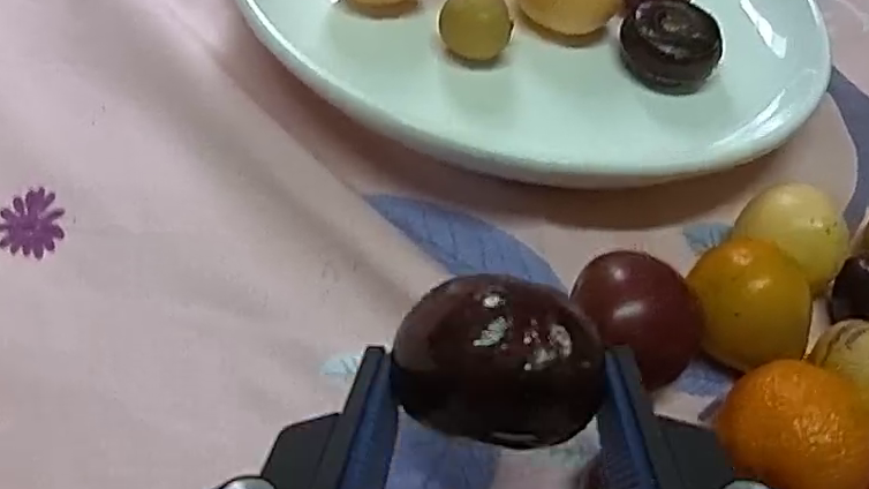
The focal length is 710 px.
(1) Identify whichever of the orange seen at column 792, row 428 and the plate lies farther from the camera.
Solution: The plate
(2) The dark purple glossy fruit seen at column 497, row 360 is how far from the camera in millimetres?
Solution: 102mm
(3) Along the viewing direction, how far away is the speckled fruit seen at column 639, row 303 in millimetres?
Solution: 173mm
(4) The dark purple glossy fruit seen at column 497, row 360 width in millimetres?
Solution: 34mm
